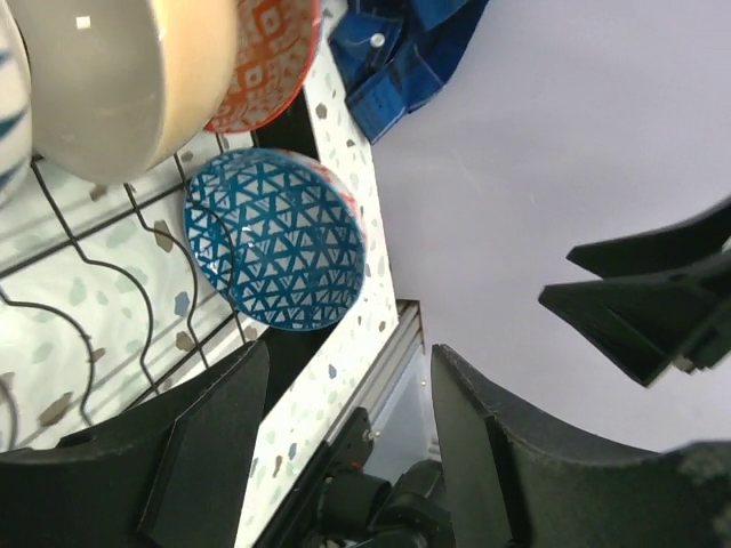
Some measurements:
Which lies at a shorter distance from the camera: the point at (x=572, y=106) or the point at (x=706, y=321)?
The point at (x=706, y=321).
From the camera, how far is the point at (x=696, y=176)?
17.3 inches.
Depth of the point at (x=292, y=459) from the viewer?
16.3 inches.
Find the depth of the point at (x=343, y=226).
9.7 inches.
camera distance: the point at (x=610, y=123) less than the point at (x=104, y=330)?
No.
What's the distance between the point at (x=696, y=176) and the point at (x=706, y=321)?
11.3 inches.
